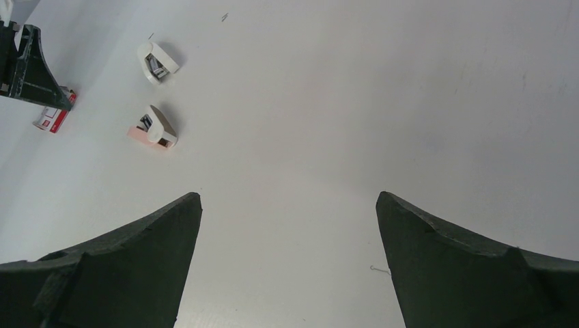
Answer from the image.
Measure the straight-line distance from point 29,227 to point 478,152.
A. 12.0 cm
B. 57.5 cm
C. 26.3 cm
B
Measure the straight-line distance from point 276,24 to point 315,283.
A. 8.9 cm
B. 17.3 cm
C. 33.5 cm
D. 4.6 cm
C
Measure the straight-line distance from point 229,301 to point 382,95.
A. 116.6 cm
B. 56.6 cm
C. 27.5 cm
C
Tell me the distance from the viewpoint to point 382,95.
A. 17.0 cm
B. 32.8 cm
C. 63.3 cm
B
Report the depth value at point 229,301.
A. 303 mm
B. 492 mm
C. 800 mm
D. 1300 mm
A
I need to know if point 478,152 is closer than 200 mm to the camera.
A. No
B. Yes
A
